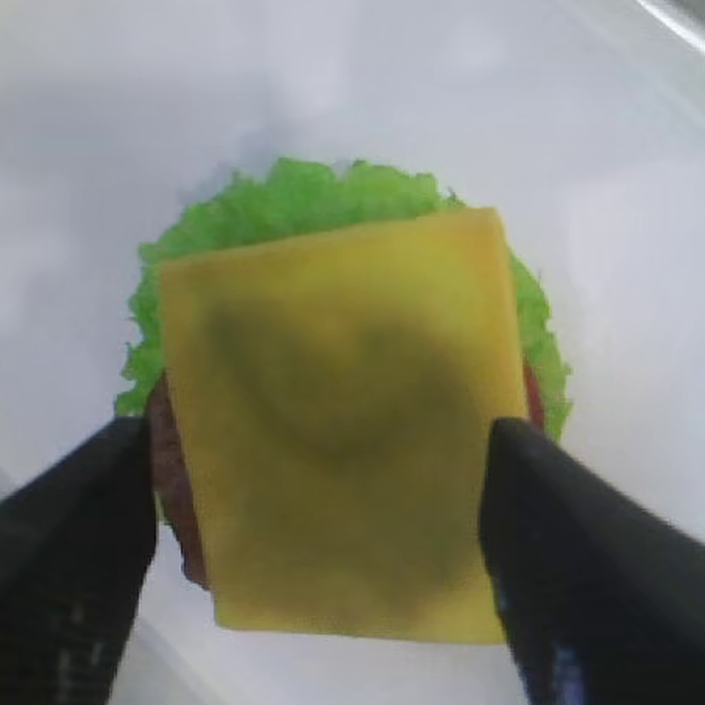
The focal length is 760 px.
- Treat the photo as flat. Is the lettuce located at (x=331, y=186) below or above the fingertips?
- Above.
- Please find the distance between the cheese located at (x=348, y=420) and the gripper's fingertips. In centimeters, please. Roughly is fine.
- 5 centimeters.
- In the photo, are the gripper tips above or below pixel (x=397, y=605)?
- Above.
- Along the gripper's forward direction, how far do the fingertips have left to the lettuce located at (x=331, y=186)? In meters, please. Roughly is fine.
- 0.09 meters.
